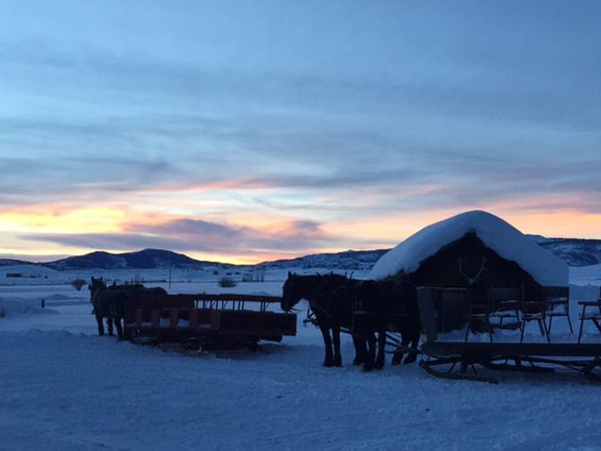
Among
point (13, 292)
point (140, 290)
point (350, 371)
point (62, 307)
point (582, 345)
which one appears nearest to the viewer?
point (582, 345)

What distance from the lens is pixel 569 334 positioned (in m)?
12.7

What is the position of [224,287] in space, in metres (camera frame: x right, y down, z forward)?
(-7.09, 5.79, 73.54)

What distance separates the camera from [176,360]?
16.9 metres

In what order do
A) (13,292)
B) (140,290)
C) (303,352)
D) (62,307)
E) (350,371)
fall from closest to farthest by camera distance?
(350,371), (303,352), (140,290), (62,307), (13,292)

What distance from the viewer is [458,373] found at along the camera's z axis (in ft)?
44.3

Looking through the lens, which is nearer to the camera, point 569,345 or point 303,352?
point 569,345

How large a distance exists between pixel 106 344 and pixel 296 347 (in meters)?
5.13

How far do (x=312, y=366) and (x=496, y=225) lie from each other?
25.5 ft

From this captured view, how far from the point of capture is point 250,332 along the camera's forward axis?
1757 centimetres

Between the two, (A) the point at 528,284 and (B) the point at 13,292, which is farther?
(B) the point at 13,292

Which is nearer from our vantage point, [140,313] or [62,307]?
[140,313]

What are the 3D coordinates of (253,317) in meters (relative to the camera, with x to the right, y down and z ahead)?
(-1.06, 2.08, 17.68)

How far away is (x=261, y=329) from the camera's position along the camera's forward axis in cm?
1772

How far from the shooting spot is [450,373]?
43.6 ft

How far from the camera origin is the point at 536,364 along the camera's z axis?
15.7m

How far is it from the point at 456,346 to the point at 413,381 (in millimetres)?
955

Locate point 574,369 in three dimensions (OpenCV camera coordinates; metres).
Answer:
(4.59, 2.41, 13.10)

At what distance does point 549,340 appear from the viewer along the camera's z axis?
12.2 metres

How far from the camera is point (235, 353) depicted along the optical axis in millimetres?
18711

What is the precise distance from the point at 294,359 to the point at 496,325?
483 cm

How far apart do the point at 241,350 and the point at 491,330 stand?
26.7 ft

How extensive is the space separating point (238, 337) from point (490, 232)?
7294 mm
